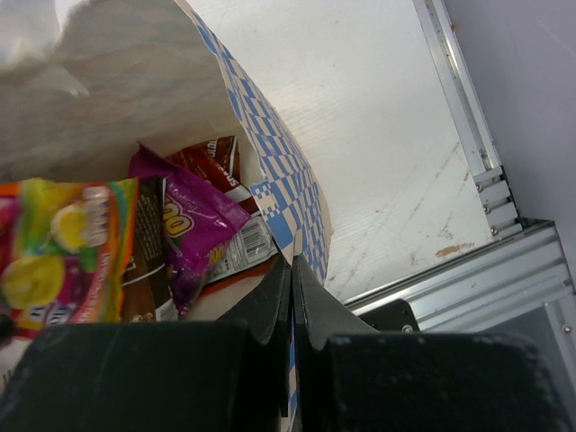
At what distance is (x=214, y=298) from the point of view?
39.3 centimetres

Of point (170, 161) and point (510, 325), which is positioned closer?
point (170, 161)

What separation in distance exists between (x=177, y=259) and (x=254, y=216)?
8.6 cm

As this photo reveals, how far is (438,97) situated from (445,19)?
3.77 inches

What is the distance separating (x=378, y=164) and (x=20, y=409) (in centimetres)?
42.4

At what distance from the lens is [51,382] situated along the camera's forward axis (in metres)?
0.03

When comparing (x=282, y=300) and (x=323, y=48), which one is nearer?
(x=282, y=300)

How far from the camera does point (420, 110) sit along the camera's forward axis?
420 mm

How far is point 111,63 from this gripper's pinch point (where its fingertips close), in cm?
14.2

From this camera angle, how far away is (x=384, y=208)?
43.3 cm

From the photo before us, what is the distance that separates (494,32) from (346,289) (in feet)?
1.10

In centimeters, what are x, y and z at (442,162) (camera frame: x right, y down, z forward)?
(17.8, -7.2, 42.7)

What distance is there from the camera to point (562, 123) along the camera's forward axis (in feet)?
1.16

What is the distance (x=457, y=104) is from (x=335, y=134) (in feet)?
0.51

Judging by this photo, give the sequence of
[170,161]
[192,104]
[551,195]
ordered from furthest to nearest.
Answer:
[551,195]
[170,161]
[192,104]

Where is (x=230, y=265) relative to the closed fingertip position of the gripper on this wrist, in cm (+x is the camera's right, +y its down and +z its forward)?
(-6.7, 2.8, 22.8)

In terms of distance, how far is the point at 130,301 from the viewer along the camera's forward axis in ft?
0.95

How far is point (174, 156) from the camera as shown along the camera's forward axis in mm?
352

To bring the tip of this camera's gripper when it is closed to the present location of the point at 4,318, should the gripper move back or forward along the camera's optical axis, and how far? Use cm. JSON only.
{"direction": "forward", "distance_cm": 6.4}

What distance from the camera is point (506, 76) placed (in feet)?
1.29

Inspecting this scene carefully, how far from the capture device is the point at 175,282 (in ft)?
1.12

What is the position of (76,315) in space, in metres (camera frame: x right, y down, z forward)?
(-0.153, 0.066, 0.245)

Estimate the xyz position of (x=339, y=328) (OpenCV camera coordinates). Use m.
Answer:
(0.010, 0.023, 0.078)

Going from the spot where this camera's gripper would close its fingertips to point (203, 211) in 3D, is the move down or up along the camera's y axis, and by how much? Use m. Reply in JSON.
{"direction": "up", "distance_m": 0.028}

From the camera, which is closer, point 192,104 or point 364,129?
point 192,104

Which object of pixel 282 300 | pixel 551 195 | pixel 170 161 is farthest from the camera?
pixel 551 195

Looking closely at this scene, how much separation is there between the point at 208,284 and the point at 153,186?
0.12m
